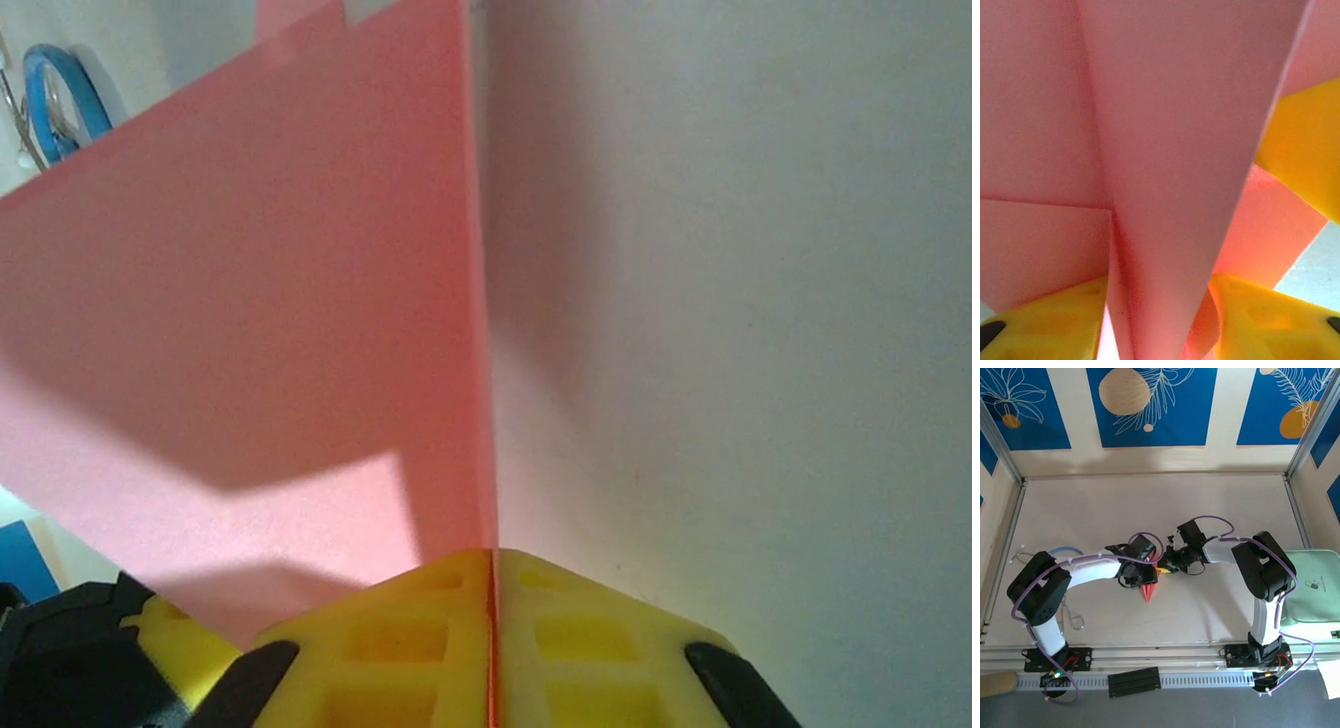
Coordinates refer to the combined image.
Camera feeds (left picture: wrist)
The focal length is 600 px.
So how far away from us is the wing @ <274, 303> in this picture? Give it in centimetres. 10.9
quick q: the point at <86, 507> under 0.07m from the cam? no
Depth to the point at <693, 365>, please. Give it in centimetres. 6.8
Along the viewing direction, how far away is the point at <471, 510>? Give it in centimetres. 11.2
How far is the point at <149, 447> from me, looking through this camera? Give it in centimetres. 12.7
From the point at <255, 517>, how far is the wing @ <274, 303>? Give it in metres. 0.051
